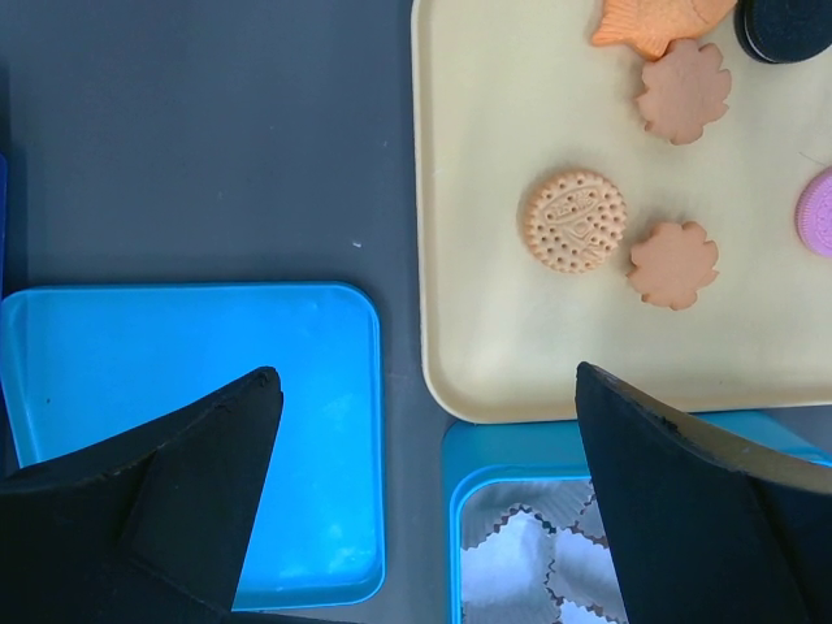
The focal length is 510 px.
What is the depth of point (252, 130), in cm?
23.2
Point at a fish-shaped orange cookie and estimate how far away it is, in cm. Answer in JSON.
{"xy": [645, 25], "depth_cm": 21.8}
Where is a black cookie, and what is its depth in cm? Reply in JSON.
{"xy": [778, 31], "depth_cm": 22.1}
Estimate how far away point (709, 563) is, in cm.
7.7
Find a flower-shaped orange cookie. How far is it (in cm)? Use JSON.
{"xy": [674, 263], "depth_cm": 24.3}
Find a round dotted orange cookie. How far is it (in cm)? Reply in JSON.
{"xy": [576, 211], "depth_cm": 23.8}
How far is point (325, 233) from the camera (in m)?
0.25
